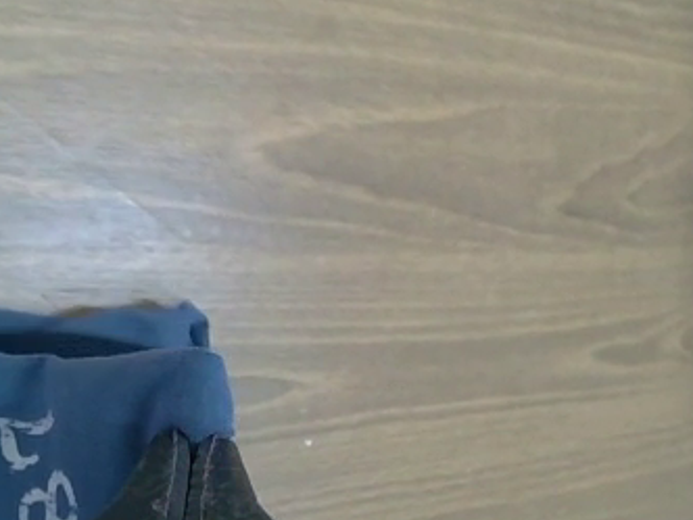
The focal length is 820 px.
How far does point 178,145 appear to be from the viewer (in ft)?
0.768

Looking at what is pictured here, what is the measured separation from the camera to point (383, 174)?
27.8 cm

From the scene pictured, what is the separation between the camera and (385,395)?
0.282m

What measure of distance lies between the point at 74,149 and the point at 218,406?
0.323 feet

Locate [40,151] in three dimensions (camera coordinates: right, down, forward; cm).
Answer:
(-8.0, -2.9, 21.0)

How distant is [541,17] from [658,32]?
67 mm

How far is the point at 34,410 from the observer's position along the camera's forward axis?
0.598 feet

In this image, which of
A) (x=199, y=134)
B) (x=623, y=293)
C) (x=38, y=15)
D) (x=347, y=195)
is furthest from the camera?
(x=623, y=293)

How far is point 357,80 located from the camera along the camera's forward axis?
0.891 ft

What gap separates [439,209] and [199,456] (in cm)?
18.4

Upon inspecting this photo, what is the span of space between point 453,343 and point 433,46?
10.2cm

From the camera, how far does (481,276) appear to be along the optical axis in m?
0.306

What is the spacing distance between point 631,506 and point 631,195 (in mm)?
134

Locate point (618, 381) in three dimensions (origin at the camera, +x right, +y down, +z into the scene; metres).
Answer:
(0.113, 0.052, 0.356)

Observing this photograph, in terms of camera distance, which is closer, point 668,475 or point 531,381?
point 531,381

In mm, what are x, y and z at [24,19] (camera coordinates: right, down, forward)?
(-83, -62, 208)

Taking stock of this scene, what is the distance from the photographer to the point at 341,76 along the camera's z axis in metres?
0.267

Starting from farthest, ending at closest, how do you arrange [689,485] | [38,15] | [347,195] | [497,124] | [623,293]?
1. [689,485]
2. [623,293]
3. [497,124]
4. [347,195]
5. [38,15]

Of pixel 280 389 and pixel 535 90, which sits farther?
pixel 535 90

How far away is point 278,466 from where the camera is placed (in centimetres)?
25.7

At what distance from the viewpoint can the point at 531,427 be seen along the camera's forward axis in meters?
0.326

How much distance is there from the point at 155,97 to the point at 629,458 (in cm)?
25.6
